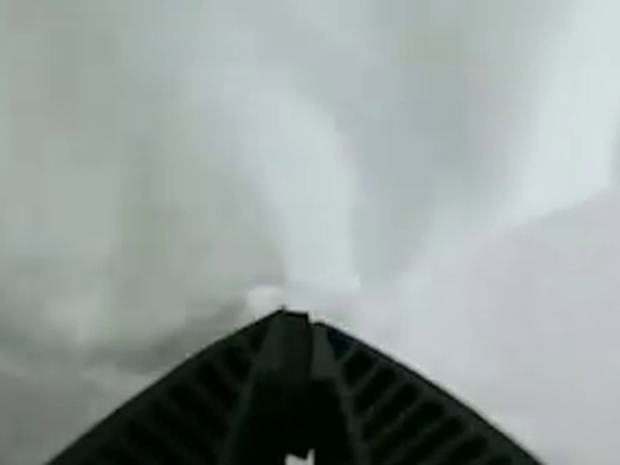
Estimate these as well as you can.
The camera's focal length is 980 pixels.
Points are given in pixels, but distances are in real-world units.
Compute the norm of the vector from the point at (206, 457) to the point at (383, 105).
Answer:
Approximately 5.7 centimeters.
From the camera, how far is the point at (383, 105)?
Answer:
It's 13.8 centimeters away.
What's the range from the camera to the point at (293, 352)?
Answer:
It's 12.6 centimeters away.
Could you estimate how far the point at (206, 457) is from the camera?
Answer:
Around 10.5 centimeters.
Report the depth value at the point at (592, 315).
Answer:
It's about 16.3 centimeters away.
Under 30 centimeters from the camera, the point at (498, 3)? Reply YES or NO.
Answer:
YES
